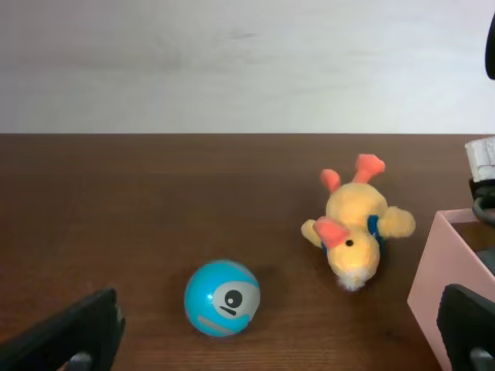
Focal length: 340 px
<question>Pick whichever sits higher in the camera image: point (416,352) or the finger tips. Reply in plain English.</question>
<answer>In the camera image, the finger tips appear higher than point (416,352).</answer>
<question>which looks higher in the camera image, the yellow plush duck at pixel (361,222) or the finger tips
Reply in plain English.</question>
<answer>The yellow plush duck at pixel (361,222) is higher in the camera image.</answer>
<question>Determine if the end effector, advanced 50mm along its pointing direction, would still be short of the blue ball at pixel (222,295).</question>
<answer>Yes.</answer>
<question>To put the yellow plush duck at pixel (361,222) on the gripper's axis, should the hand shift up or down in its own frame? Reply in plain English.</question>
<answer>In the gripper's own frame, the vertical direction toward the yellow plush duck at pixel (361,222) is down.</answer>
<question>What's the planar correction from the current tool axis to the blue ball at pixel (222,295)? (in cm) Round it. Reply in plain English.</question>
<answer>The alignment correction needed for the blue ball at pixel (222,295) in gripper coordinates is 4cm left and 10cm down.</answer>
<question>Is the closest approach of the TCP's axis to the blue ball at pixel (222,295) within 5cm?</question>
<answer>No.</answer>
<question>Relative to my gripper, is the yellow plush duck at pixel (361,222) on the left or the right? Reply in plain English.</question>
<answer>Horizontally, the yellow plush duck at pixel (361,222) is offset from the gripper to the right.</answer>
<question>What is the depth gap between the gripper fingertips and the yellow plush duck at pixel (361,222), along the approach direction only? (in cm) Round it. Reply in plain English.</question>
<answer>In the pointing direction, the distance still to close between the jaws and the yellow plush duck at pixel (361,222) is 21cm.</answer>
